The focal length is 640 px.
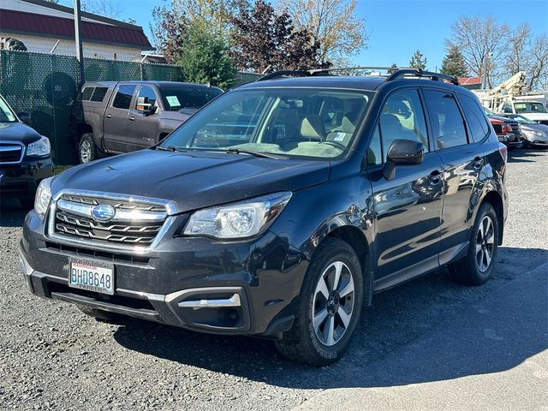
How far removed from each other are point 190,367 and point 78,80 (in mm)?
11901

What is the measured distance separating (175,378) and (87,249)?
36.4 inches

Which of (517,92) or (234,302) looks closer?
(234,302)

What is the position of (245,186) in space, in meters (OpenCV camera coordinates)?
(-0.17, -0.11, 3.71)

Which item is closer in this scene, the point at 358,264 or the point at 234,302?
the point at 234,302

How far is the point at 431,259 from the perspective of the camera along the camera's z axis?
5289 millimetres

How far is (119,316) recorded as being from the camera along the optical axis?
4691mm

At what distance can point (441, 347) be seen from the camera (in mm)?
4559

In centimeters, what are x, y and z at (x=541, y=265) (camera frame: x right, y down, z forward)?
(294, 66, 704)

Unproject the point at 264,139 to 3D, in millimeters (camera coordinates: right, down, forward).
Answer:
(-74, -501, 4840)

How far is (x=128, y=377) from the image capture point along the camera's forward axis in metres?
3.82

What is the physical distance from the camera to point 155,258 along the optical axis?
3.52m

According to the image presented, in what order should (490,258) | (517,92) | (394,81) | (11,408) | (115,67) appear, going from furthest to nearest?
(517,92)
(115,67)
(490,258)
(394,81)
(11,408)

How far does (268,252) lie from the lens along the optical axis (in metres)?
3.55

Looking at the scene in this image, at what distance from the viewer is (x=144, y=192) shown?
12.1 ft

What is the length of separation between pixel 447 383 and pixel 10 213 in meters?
6.82

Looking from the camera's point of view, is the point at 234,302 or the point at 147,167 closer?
the point at 234,302

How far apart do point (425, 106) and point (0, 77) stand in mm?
10195

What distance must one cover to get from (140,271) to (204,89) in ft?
31.5

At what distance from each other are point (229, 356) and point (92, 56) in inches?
985

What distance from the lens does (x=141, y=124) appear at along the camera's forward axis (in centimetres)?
1225

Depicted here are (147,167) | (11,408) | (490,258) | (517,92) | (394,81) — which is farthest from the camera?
(517,92)

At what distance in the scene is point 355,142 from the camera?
449 centimetres
